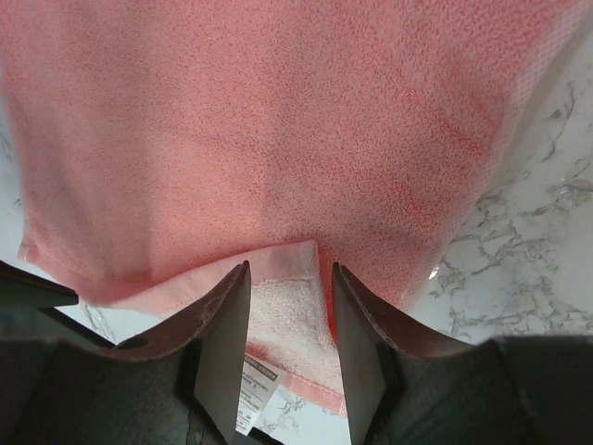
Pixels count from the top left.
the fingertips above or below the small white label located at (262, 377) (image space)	Above.
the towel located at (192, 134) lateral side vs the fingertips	Left.
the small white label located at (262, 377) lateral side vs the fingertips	Left.
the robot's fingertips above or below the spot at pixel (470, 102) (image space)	Below.
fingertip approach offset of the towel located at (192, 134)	0.053 meters.
